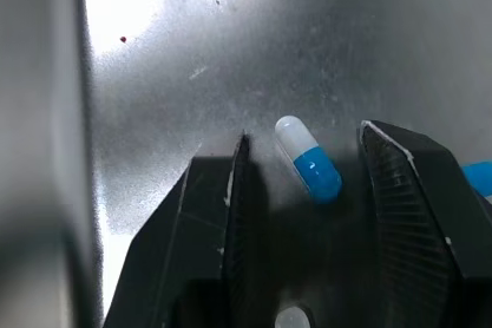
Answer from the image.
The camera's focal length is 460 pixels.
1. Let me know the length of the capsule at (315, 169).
roughly 2.2 centimetres
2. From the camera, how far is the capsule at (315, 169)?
roughly 10.1 centimetres
